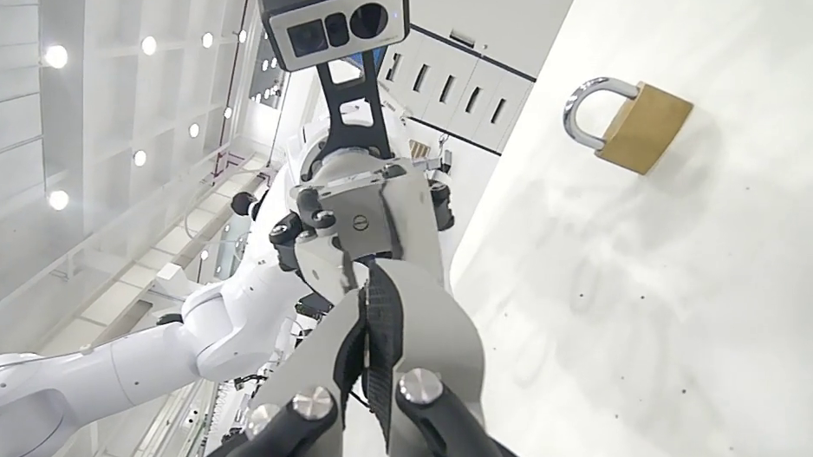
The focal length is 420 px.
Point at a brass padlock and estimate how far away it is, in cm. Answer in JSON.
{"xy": [651, 117], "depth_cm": 22.6}
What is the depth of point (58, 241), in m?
4.453
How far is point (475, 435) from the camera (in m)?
0.079
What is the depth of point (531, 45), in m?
1.850
